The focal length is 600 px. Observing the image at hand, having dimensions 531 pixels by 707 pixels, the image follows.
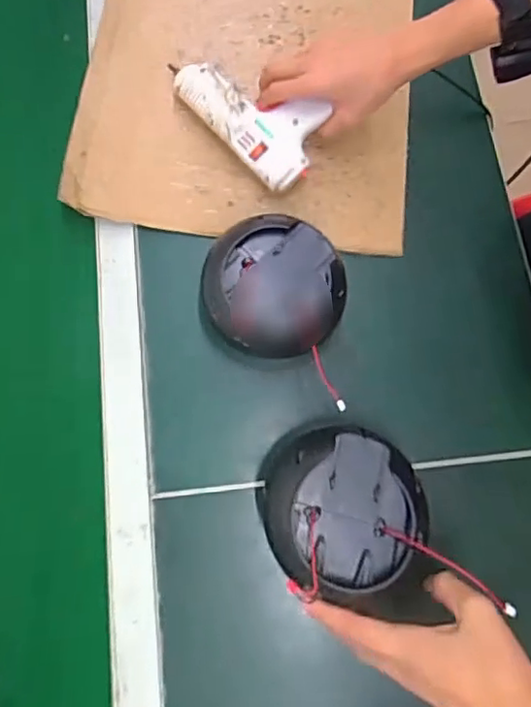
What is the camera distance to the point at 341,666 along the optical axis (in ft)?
1.98

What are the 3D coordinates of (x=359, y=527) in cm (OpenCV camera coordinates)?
(7.3, 12.8, 54.0)

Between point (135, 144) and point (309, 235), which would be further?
point (135, 144)

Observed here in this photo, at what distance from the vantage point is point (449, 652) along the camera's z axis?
0.49m

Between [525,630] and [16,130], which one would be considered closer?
[525,630]

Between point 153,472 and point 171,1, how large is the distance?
51.4 cm

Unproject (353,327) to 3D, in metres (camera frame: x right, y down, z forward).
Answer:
(0.086, -0.034, 0.616)

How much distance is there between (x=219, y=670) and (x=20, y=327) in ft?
2.58

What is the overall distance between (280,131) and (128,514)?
1.285 ft

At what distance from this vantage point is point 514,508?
0.58 metres

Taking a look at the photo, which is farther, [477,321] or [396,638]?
[477,321]

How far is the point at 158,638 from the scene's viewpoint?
1.949 feet

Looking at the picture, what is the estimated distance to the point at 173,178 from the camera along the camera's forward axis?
23.77 inches

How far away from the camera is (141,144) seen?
603mm

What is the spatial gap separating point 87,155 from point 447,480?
472mm

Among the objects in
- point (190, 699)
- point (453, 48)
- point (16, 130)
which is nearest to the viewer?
point (453, 48)

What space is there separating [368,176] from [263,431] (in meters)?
0.28

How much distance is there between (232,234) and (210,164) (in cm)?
11.5

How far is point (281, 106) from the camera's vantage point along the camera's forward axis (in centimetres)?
56.7

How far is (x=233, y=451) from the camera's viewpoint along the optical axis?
24.10 inches

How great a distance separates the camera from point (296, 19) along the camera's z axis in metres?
0.62

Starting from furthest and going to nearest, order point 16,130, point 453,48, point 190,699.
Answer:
point 16,130
point 190,699
point 453,48

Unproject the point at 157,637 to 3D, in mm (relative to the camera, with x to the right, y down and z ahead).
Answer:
(-97, 231, 594)
